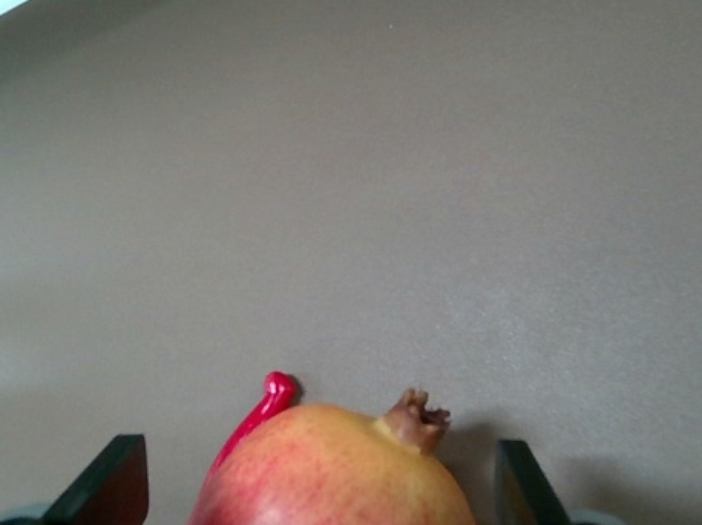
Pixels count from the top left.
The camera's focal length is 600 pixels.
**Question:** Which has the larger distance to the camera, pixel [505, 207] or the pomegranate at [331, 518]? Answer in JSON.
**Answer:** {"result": "pixel [505, 207]"}

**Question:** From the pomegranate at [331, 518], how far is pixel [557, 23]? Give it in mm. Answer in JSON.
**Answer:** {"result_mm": 183}

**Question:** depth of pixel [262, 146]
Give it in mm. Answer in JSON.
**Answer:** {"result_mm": 267}

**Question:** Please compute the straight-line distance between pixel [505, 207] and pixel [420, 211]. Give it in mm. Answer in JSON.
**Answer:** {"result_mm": 32}

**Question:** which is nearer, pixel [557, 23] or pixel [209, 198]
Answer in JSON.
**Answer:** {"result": "pixel [557, 23]"}

